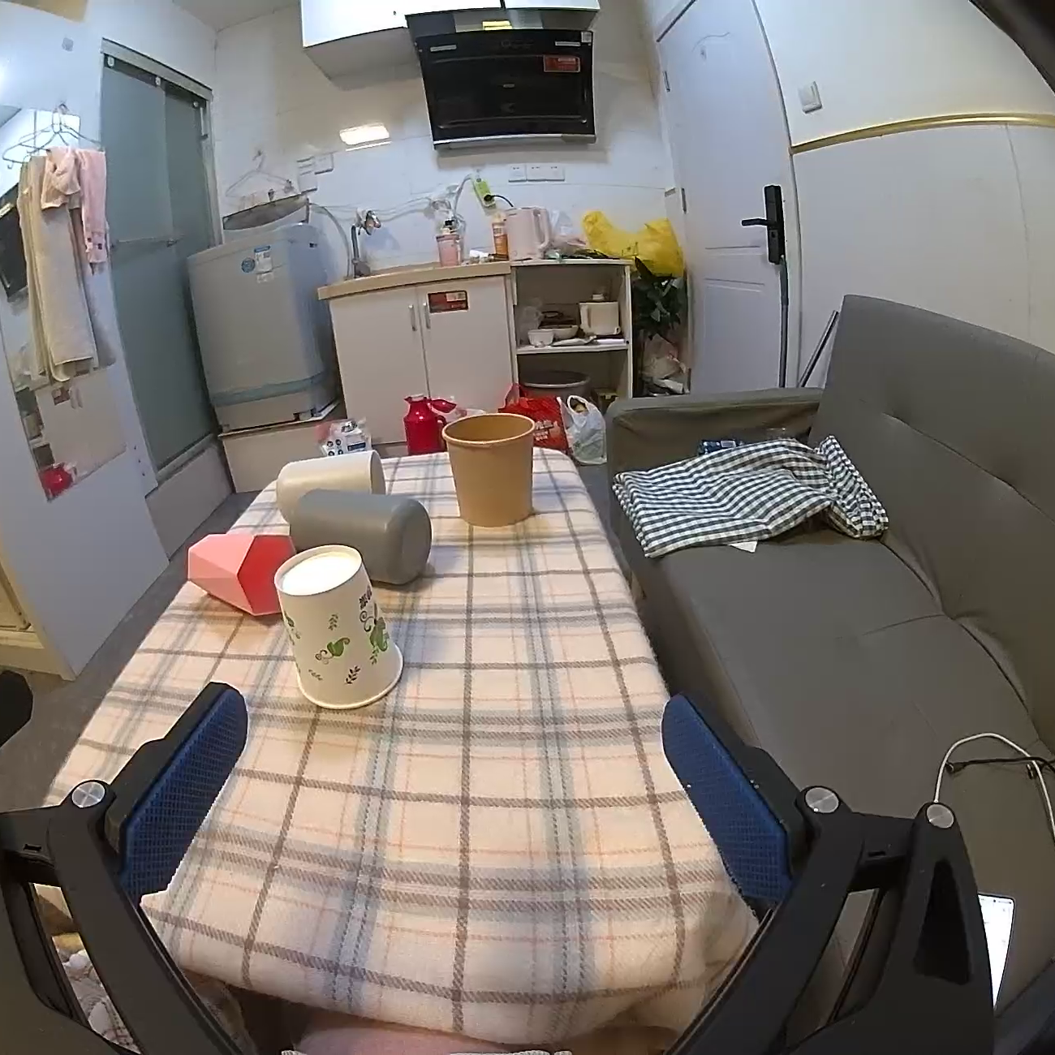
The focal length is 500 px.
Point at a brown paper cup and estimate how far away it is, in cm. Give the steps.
Location: (490, 448)
Edges: (452, 469), (531, 469)
Span in pixels = 531 - 452 = 79 px
Physical span: about 7.3 cm
Distance = focal length * physical span / span in pixels = 500 * 7.3 / 79 = 46.2 cm
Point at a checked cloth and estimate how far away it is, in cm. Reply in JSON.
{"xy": [486, 854], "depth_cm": 20.1}
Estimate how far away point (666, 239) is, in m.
1.653
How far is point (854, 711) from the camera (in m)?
0.427
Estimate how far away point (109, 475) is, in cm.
127.7
